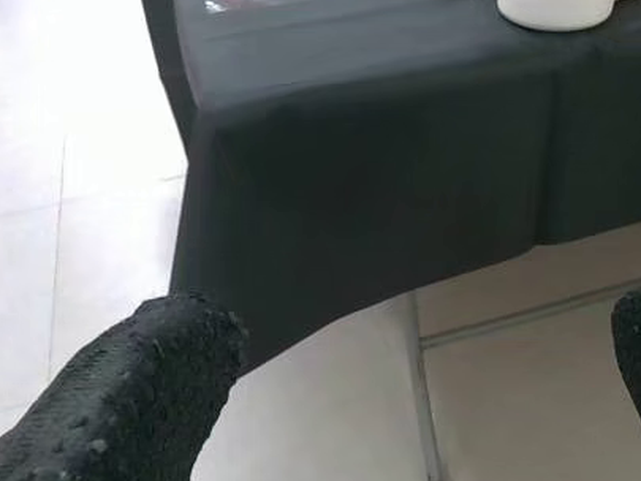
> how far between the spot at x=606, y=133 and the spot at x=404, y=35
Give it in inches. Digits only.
4.1
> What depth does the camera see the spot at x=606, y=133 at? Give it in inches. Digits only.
11.5
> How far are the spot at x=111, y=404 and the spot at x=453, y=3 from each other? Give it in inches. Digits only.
11.5
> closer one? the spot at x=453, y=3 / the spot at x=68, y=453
spot at x=68, y=453
